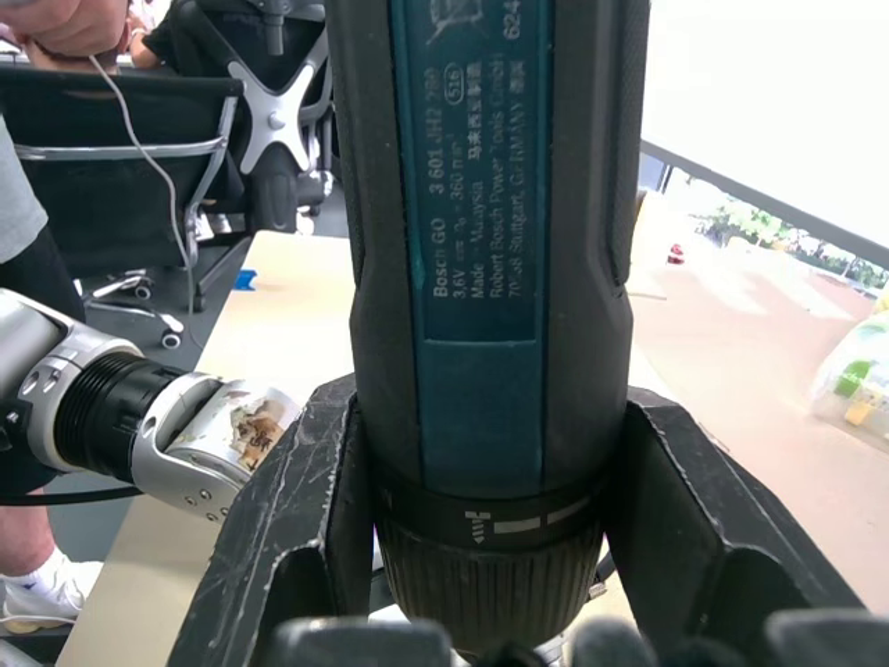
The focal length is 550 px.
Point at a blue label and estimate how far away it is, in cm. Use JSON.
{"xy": [470, 56], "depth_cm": 5.6}
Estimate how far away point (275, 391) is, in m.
0.241
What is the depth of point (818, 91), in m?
0.826
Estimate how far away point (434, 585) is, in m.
0.079
